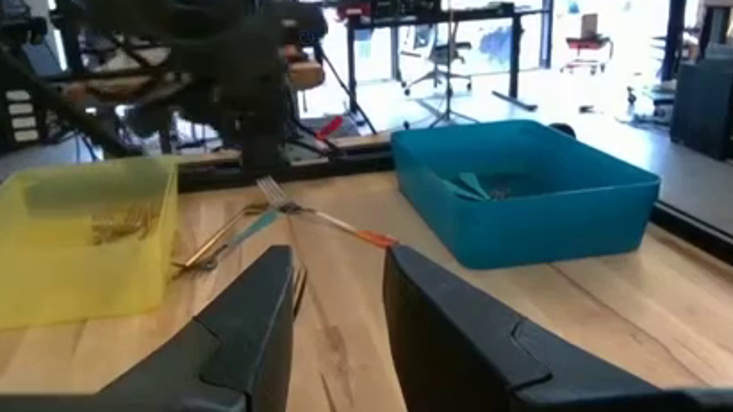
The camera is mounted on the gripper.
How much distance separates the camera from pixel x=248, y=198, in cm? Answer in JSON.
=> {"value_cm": 70.4}
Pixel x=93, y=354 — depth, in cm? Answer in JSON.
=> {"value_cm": 40.7}
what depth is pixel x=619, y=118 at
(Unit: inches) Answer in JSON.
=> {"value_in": 154.6}
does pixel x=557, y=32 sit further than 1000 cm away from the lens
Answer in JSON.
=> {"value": false}
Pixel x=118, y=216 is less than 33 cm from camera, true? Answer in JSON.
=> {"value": false}
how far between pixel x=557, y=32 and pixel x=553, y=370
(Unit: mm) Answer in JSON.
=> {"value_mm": 4300}
